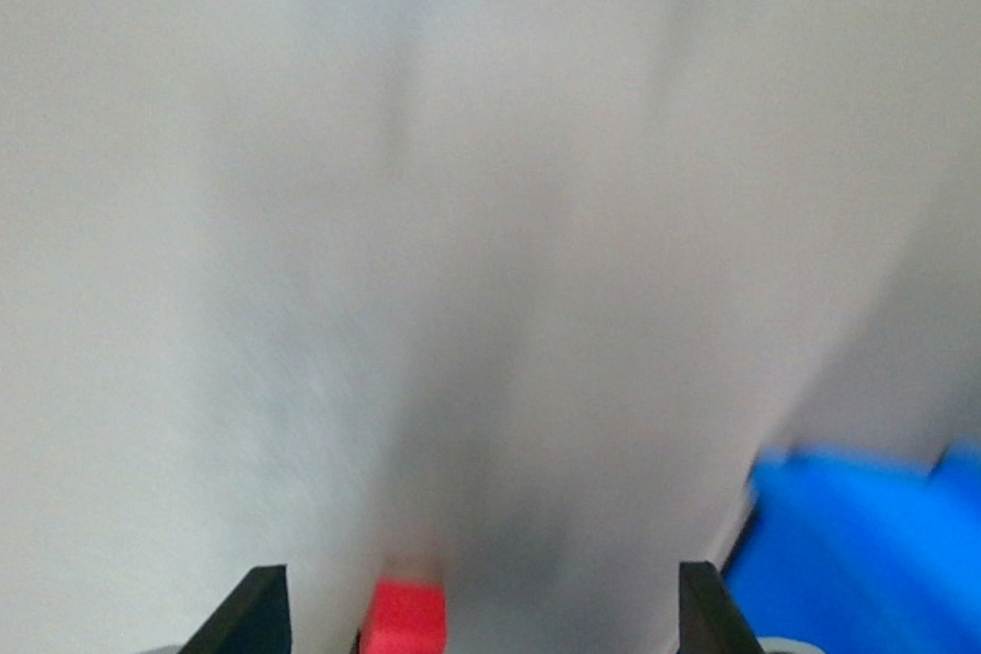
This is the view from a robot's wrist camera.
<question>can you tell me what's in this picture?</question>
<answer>it's a blurry close view of a plain greyish surface, with a small red block between two dark gripper fingertips at the bottom and something bright blue on the right.</answer>
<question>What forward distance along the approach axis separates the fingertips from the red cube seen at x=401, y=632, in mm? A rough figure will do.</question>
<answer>Roughly 152 mm.</answer>
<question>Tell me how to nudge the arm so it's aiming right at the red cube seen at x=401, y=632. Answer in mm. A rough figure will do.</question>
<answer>51 mm to the left, 107 mm down.</answer>
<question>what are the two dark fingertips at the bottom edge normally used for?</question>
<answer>they're used for grasping and picking things up.</answer>
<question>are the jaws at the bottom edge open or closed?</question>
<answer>open, spread well apart</answer>
